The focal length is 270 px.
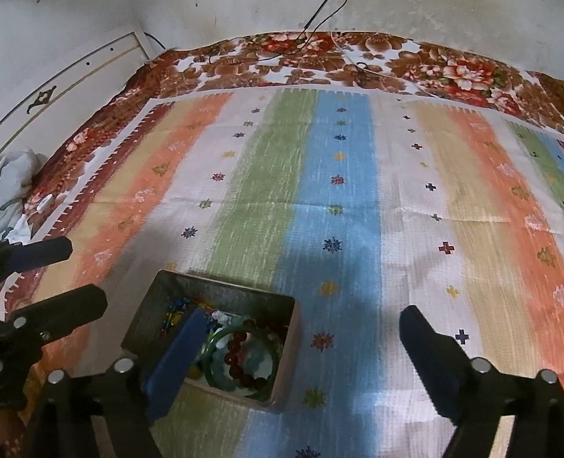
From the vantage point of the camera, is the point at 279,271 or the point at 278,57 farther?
the point at 278,57

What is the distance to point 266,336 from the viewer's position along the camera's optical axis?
9.72 inches

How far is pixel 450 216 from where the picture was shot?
0.33 m

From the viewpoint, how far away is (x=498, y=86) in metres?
0.58

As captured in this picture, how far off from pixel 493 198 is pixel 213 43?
117.7cm

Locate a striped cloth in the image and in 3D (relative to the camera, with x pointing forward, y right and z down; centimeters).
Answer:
(348, 217), at (34.9, 8.7, -1.5)

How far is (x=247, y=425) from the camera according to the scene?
7.80 inches

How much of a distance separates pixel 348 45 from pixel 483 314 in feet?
3.04

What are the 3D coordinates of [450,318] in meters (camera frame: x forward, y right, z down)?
(0.237, 0.178, 0.095)

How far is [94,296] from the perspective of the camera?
0.11 m

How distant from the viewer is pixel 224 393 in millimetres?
170

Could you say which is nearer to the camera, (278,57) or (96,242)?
(96,242)

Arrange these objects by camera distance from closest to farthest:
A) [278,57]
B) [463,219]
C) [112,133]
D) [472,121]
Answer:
[463,219], [472,121], [112,133], [278,57]

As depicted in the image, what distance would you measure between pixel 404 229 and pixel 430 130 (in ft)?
0.96

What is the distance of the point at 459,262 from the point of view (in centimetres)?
28.0

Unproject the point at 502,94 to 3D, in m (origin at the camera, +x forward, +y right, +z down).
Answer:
(0.579, 0.699, -0.452)

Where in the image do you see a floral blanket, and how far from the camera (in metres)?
[459,67], 0.621 metres

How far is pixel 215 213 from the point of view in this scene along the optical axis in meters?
0.38

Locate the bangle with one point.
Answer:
(220, 341)

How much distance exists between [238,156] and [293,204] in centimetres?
16.1
